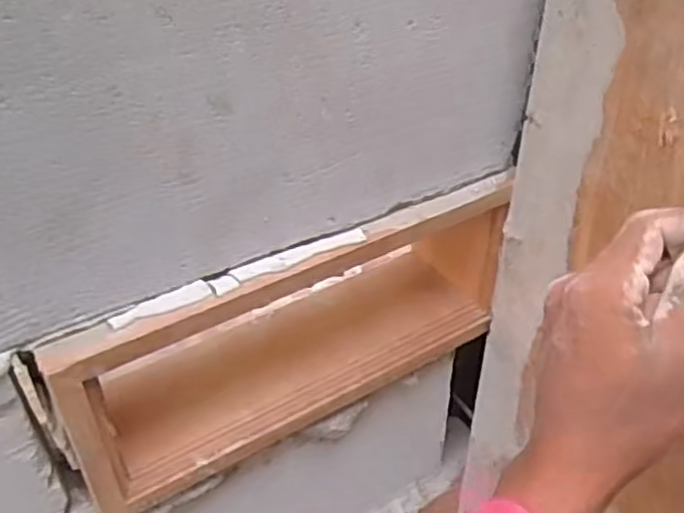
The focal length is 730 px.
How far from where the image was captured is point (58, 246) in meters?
0.38

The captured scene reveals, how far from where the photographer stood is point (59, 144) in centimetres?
34.6

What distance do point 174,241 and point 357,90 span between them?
0.447ft

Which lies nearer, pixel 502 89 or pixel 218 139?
pixel 218 139

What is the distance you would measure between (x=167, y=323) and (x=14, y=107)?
5.80 inches

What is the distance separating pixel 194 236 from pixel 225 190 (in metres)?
0.03

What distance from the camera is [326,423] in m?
0.56

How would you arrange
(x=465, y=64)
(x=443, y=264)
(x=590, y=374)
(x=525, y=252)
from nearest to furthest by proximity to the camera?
(x=590, y=374), (x=465, y=64), (x=525, y=252), (x=443, y=264)

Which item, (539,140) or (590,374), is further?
(539,140)

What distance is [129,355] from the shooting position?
0.42 meters

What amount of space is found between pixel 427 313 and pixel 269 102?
0.27 meters

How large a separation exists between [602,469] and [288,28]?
0.26 meters

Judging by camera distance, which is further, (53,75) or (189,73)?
(189,73)

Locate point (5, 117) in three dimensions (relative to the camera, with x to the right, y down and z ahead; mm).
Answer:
(-147, -61, 326)

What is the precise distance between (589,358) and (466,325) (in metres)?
0.28

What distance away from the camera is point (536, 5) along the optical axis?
0.46 m

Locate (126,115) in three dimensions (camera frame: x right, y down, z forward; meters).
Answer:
(-0.103, -0.068, 0.356)

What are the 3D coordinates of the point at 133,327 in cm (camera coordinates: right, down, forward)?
(-11.7, 4.0, 41.5)

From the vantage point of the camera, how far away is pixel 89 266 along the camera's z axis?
0.39 meters

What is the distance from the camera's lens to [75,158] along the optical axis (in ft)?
1.16

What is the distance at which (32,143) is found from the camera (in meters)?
0.34

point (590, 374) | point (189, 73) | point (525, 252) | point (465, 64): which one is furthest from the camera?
point (525, 252)

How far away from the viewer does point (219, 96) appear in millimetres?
377
